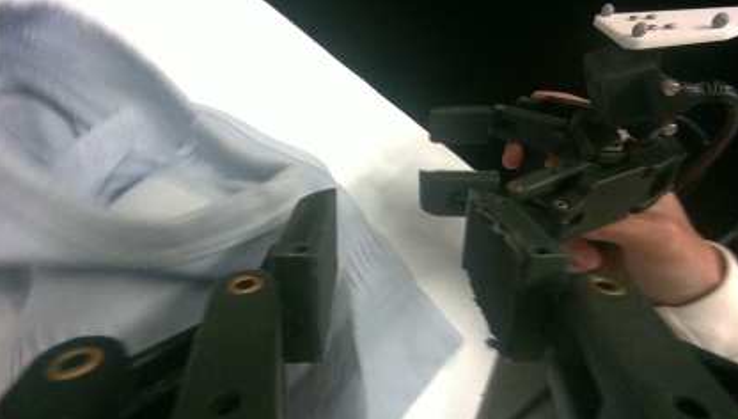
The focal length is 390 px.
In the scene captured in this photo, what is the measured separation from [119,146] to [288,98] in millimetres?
149

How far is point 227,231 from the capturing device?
0.20m

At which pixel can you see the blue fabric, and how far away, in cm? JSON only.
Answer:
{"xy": [125, 199], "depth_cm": 20.1}

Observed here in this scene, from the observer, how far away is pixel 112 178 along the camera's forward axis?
206 millimetres

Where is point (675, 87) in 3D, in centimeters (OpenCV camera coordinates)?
(13.4, -5.3, 16.8)

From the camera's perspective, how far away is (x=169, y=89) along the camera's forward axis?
22.5 centimetres

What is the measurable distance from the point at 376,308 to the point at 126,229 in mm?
145

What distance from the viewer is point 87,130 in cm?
21.2

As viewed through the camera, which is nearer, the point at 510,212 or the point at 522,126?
the point at 510,212

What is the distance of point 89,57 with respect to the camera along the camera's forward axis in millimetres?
220

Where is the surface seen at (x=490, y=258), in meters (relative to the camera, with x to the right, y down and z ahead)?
(0.028, 0.011, 0.087)

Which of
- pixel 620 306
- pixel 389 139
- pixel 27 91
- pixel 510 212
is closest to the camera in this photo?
pixel 620 306

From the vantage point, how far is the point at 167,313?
17.8 centimetres

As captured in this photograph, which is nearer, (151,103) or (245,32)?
(151,103)

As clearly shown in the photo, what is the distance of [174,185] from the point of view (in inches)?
8.38

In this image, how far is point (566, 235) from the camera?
7.03 inches

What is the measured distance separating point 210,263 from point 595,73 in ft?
0.71

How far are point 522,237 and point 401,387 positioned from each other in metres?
0.17
